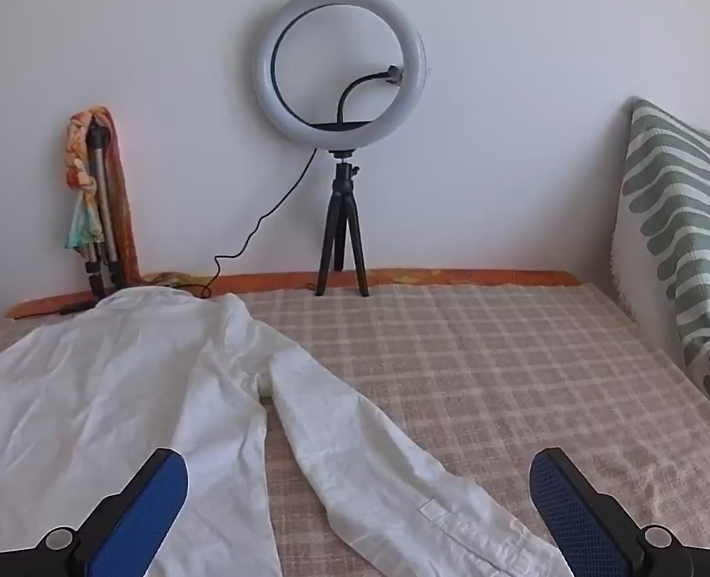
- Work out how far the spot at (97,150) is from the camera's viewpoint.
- 51.0 cm or so.
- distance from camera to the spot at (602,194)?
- Its depth is about 71.0 cm.
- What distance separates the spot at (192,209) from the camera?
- Looks like 62.7 cm.
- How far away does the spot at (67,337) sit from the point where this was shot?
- Depth: 49.7 cm.
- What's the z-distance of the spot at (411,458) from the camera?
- I'd estimate 34.1 cm.
